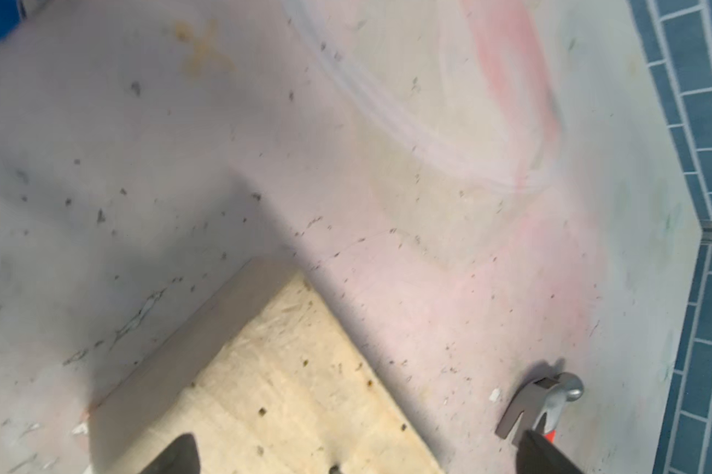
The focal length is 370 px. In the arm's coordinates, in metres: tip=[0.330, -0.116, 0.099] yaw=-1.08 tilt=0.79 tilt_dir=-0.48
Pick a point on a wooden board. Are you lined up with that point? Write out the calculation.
Wooden board: at (290, 408)
Going straight down, the gripper lands at: (280, 382)
Error right in the image ≈ 0.004 m
Error up in the image ≈ -0.010 m
Image right, in the arm's axes = (cos(yaw), sin(yaw)) = (cos(-1.08), sin(-1.08)) = (0.471, -0.882)
Image up, in the arm's axes = (-sin(yaw), cos(yaw)) = (0.882, 0.471)
Move = error right * image right + error up * image up = 0.004 * (0.471, -0.882) + (-0.010) * (0.882, 0.471) = (-0.007, -0.008) m
New position = tip + move = (0.330, -0.116) + (-0.007, -0.008) = (0.323, -0.124) m
Length of the move = sqrt((-0.007)^2 + (-0.008)^2) = 0.011 m
Lined up (within 0.02 m)? 0.011 < 0.02, so yes
